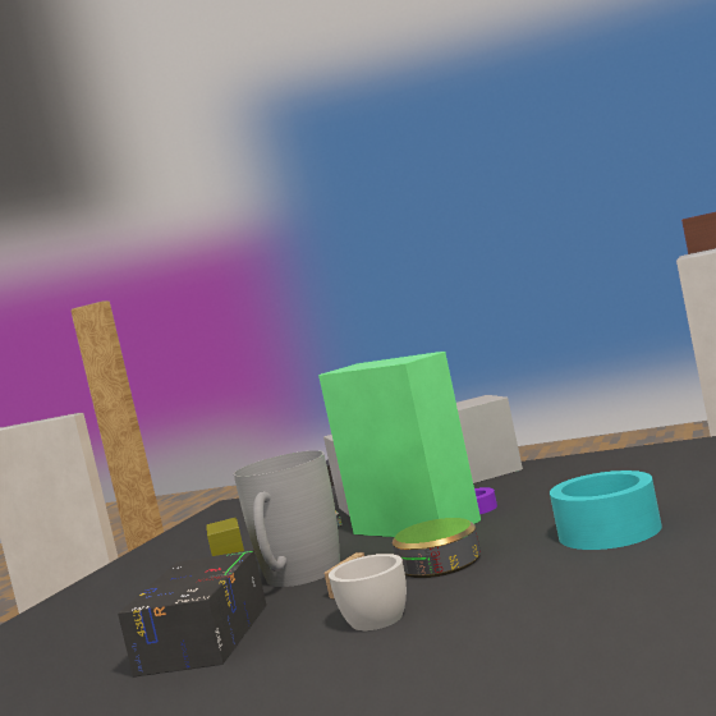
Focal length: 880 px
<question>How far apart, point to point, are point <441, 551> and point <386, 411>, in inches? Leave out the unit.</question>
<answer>7.7</answer>
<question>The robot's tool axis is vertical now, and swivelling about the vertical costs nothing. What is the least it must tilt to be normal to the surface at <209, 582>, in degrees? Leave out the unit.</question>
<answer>0</answer>
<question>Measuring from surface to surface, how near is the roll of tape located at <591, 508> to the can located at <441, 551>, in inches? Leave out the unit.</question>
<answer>3.1</answer>
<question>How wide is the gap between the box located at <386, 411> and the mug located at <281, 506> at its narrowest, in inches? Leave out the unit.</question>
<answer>2.6</answer>
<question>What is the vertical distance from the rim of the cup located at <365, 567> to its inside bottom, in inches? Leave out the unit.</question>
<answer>1.7</answer>
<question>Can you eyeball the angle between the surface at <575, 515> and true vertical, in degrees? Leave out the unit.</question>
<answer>0</answer>
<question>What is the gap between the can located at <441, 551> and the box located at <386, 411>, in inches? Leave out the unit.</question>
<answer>1.3</answer>
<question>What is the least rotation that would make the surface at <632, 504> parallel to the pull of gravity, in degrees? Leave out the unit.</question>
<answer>0</answer>
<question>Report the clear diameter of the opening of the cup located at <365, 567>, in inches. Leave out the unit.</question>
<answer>2.2</answer>
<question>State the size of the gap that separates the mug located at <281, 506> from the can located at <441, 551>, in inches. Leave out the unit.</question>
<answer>2.8</answer>
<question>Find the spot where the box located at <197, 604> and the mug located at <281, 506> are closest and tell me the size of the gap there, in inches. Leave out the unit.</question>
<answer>0.3</answer>
